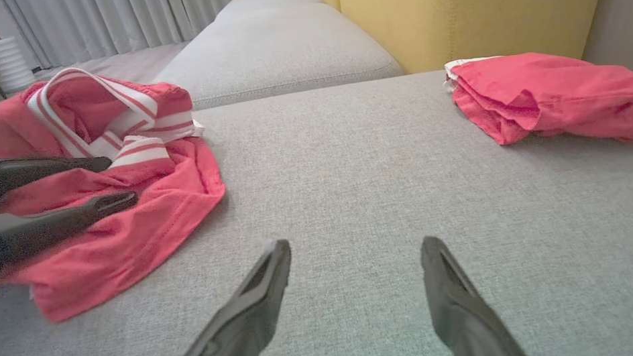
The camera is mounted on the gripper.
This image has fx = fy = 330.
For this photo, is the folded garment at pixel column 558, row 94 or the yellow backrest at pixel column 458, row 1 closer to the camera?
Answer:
the folded garment
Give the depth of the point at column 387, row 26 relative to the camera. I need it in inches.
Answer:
33.4 inches
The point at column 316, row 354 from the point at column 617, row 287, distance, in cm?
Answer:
16.1 centimetres
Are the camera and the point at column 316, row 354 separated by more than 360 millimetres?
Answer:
no
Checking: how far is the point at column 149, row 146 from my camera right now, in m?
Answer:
0.267 metres
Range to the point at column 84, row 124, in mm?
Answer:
272 millimetres
